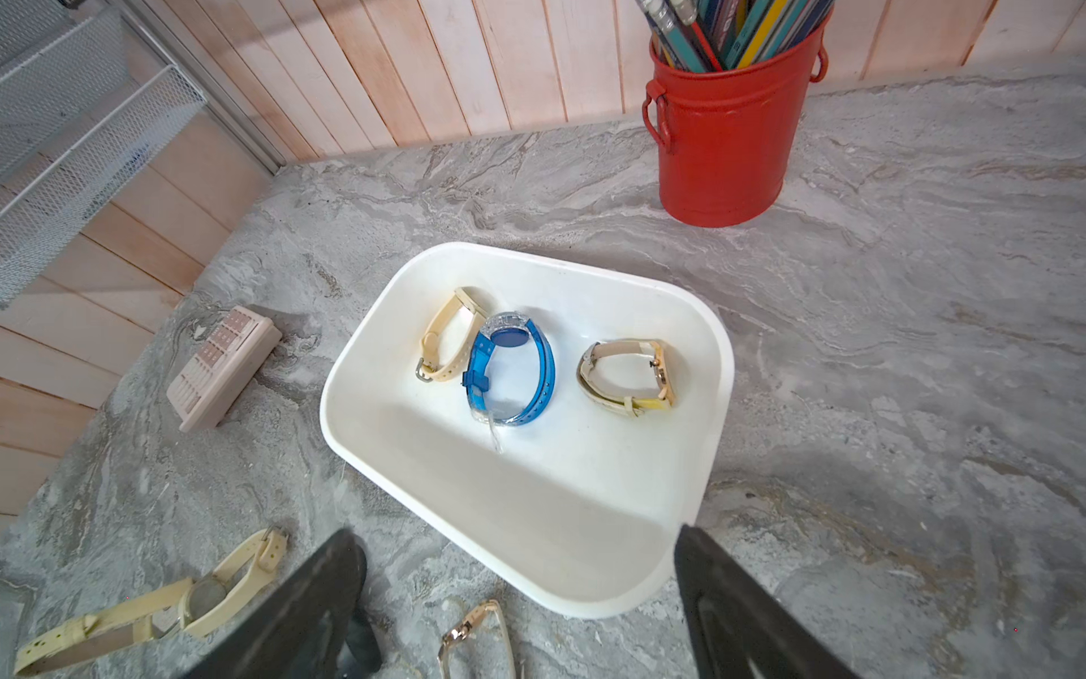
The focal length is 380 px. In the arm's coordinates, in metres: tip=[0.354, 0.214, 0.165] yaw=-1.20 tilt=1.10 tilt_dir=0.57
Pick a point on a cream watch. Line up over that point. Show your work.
Cream watch: at (92, 635)
Going straight down, the gripper lands at: (618, 587)
Offset right in the image ~ -0.360 m
Offset up in the image ~ -0.029 m
Image right, in the arm's axes = (cos(yaw), sin(yaw)) = (cos(-1.20), sin(-1.20)) = (0.362, -0.932)
Image up, in the arm's axes = (-sin(yaw), cos(yaw)) = (0.932, 0.362)
Move = offset right * image right + offset up * image up = -0.360 * (0.362, -0.932) + (-0.029) * (0.932, 0.362) = (-0.157, 0.325) m
Target = tip + move = (0.354, 0.214) + (-0.157, 0.325) = (0.197, 0.539) m
Distance to move = sqrt((-0.157)**2 + 0.325**2) = 0.361 m
Already lined up (within 0.02 m)? 0.361 >= 0.02, so no
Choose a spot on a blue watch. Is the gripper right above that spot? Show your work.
Blue watch: at (507, 329)
Going straight down, the gripper lands at: (618, 587)
Offset right in the image ~ -0.057 m
Offset up in the image ~ 0.152 m
Image right, in the arm's axes = (cos(yaw), sin(yaw)) = (cos(-1.20), sin(-1.20)) = (0.362, -0.932)
Image up, in the arm's axes = (-sin(yaw), cos(yaw)) = (0.932, 0.362)
Move = offset right * image right + offset up * image up = -0.057 * (0.362, -0.932) + 0.152 * (0.932, 0.362) = (0.121, 0.108) m
Target = tip + move = (0.354, 0.214) + (0.121, 0.108) = (0.475, 0.322) m
Distance to move = sqrt(0.121**2 + 0.108**2) = 0.162 m
Lined up (within 0.02 m)? 0.162 >= 0.02, so no
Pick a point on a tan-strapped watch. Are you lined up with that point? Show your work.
Tan-strapped watch: at (631, 406)
Going straight down, the gripper lands at: (618, 587)
Offset right in the image ~ 0.023 m
Offset up in the image ~ 0.089 m
Image right, in the arm's axes = (cos(yaw), sin(yaw)) = (cos(-1.20), sin(-1.20)) = (0.362, -0.932)
Image up, in the arm's axes = (-sin(yaw), cos(yaw)) = (0.932, 0.362)
Move = offset right * image right + offset up * image up = 0.023 * (0.362, -0.932) + 0.089 * (0.932, 0.362) = (0.091, 0.011) m
Target = tip + move = (0.354, 0.214) + (0.091, 0.011) = (0.445, 0.225) m
Distance to move = sqrt(0.091**2 + 0.011**2) = 0.092 m
Lined up (within 0.02 m)? 0.092 >= 0.02, so no
